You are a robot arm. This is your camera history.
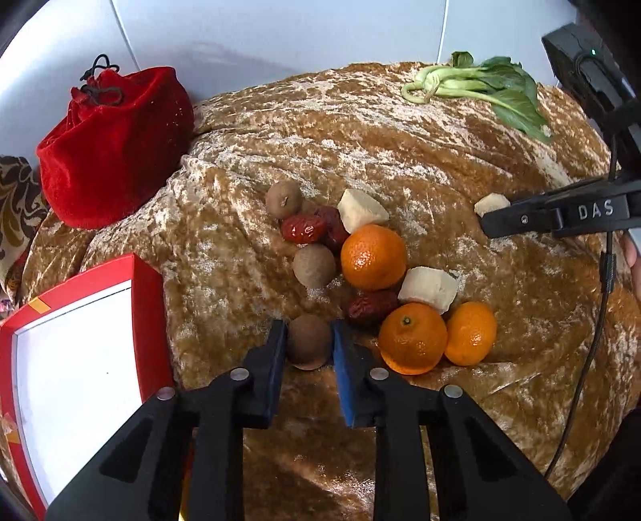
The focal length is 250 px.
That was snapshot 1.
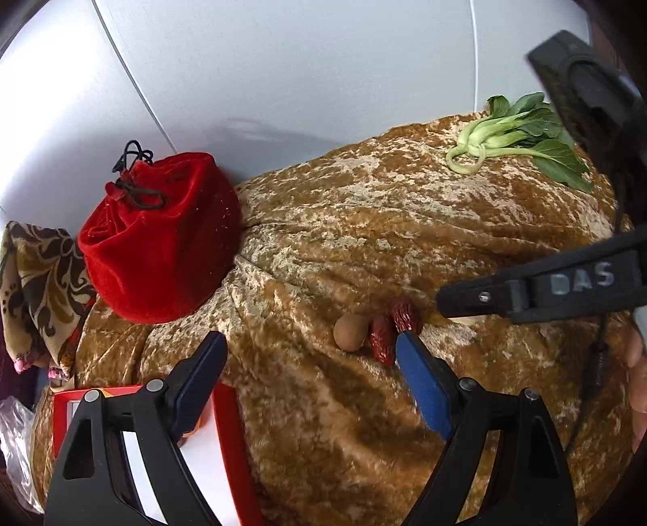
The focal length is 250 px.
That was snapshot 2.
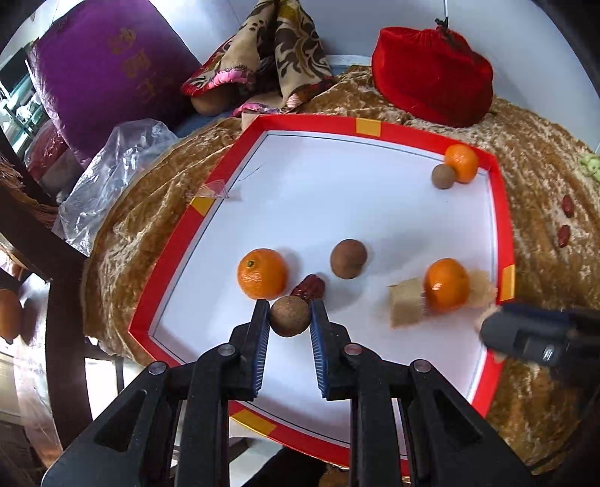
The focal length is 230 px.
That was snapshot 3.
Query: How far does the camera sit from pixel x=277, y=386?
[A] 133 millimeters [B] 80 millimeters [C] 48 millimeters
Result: A
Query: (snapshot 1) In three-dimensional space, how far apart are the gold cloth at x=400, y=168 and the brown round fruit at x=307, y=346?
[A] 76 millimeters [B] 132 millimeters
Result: B
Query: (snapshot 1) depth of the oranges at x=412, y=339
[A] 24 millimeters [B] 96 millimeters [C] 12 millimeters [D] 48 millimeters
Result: B
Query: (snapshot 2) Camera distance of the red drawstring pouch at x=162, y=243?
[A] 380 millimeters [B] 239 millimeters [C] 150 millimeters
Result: C
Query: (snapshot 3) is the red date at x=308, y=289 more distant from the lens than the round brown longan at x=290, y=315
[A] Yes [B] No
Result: A
